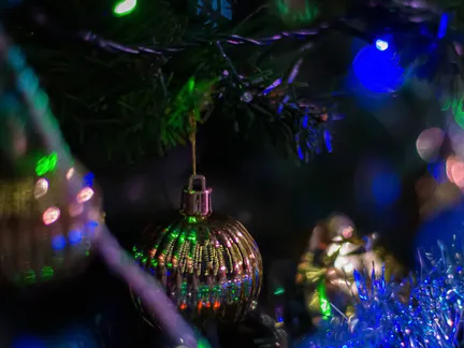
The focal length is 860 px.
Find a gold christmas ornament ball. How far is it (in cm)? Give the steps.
Position in the image: (204, 260)
Edge pixels: (183, 193), (241, 319)
Size in the image = √((241 - 183)² + (319 - 193)²) = 139 px
Real size ≈ 5.9 cm
Depth = focal length · real size / size in the image = 860 · 5.9 / 139 = 36.5 cm
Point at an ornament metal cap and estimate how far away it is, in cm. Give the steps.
Position in the image: (197, 198)
Edge pixels: (197, 215), (198, 175)
Size in the image = √((198 - 197)² + (215 - 175)²) = 40 px
Real size ≈ 1.7 cm
Depth = focal length · real size / size in the image = 860 · 1.7 / 40 = 36.5 cm
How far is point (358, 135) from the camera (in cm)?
46.2
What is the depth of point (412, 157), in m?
0.48
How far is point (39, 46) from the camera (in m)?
0.32
